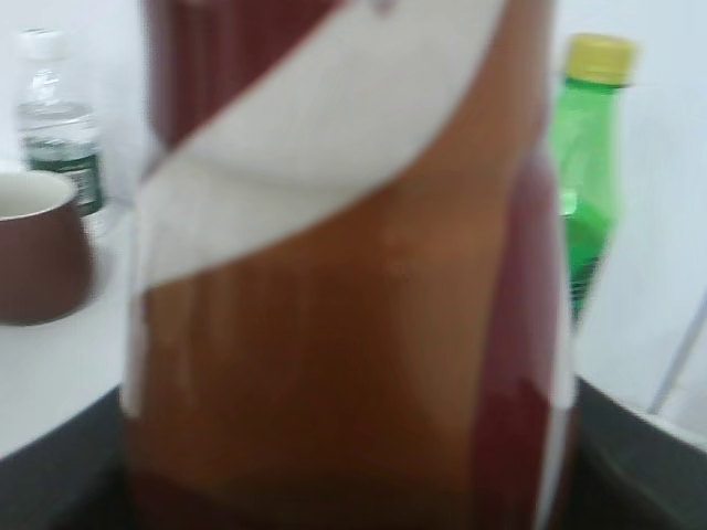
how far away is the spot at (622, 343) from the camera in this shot 0.381 meters
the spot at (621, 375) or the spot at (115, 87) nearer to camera The spot at (621, 375)
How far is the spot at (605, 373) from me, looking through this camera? 0.395 meters
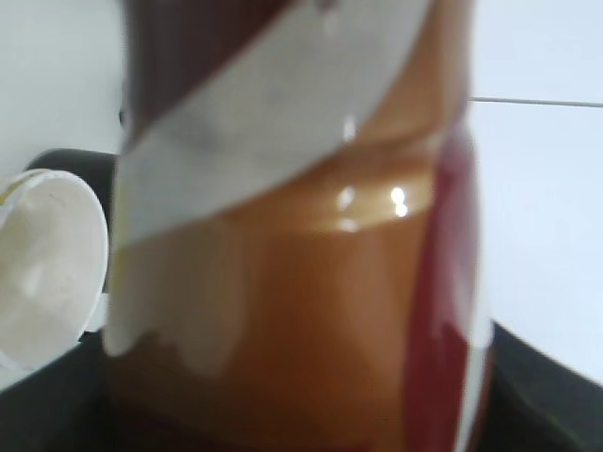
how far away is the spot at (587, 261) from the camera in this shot 0.461 meters
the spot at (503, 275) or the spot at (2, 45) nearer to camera The spot at (2, 45)
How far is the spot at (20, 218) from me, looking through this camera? 0.153 meters
